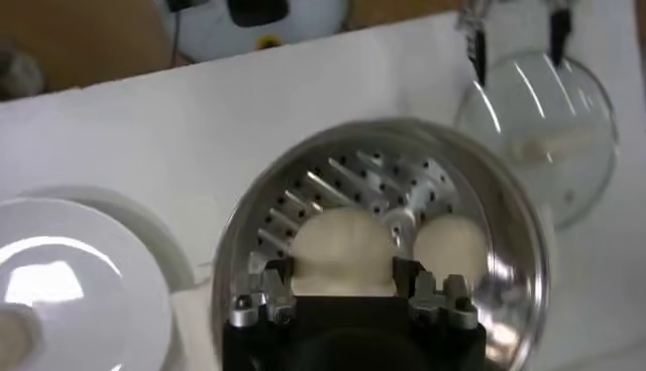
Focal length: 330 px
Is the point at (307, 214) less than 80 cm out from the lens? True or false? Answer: true
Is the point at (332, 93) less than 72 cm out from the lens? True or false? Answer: true
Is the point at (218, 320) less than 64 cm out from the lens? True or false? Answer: true
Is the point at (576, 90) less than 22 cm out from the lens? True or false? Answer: false
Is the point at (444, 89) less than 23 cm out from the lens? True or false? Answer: false
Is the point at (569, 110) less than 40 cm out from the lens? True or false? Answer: false
